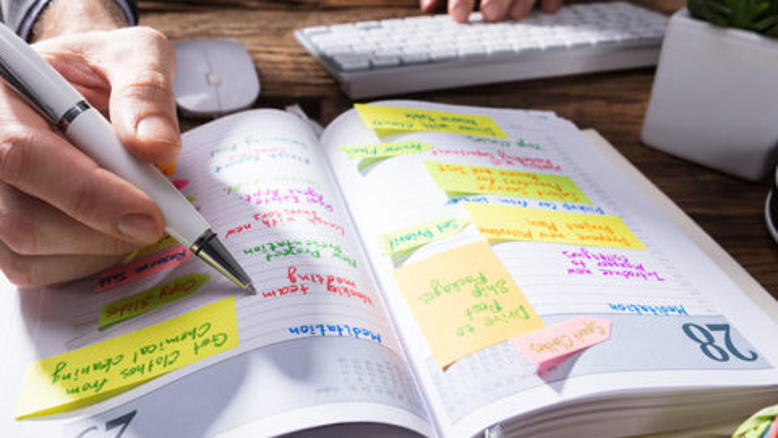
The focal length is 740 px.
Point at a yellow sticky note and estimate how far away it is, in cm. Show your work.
Position in the image: (125, 360)
Opposite edges: (17, 401), (235, 320)
Size in the image = sqrt((235 - 17)^2 + (401 - 320)^2) = 233 px
Physical size ≈ 7.9 cm
Depth = focal length * physical size / size in the image = 740 * 7.9 / 233 = 25.1 cm
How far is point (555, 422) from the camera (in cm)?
23.7
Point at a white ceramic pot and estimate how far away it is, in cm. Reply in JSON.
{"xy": [730, 94], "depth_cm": 35.3}
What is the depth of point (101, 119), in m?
0.286
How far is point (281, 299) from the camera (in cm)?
26.1
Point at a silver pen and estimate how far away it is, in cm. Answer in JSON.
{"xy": [99, 140], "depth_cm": 28.2}
